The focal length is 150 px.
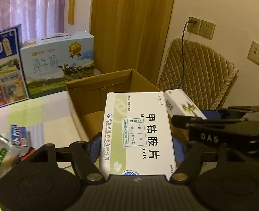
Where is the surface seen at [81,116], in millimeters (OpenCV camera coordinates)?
(-151, 35, 440)

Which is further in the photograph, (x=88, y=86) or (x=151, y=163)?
(x=88, y=86)

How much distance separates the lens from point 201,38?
2.122 ft

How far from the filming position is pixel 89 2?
0.52 metres

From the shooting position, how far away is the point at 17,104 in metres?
0.44

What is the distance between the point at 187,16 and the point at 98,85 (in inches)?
26.05

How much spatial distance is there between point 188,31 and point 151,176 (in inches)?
33.10

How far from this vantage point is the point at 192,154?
3.17 inches

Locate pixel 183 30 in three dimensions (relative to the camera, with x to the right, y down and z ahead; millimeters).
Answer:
(310, -434, 729)

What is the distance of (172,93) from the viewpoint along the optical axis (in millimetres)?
224

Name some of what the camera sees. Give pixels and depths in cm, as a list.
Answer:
- blue-and-white sachet [19, 136]: 30.1 cm
- white-and-green tablet box [138, 131]: 14.1 cm
- open cardboard box [100, 92]: 42.5 cm

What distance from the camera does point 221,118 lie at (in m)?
0.19

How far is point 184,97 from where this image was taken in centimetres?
22.2

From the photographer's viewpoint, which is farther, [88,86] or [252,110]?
[88,86]

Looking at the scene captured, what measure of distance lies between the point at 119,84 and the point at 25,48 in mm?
348

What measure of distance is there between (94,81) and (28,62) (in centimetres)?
26.2

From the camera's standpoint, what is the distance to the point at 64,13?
101.3 cm

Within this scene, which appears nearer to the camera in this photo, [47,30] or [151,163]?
[151,163]
